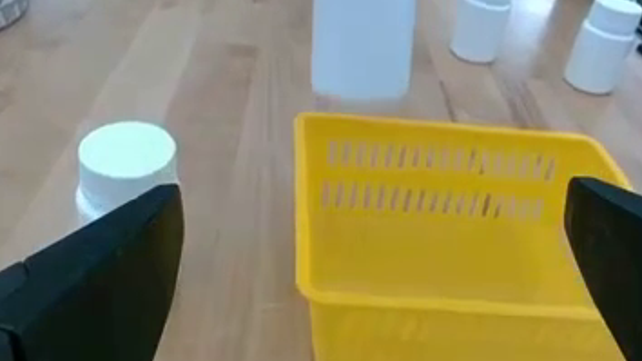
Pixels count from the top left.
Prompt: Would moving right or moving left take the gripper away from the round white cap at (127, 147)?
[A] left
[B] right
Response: [B]

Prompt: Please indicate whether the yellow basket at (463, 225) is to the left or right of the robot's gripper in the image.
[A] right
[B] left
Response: [A]

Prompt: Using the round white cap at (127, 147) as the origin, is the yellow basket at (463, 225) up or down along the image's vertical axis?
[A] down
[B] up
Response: [A]

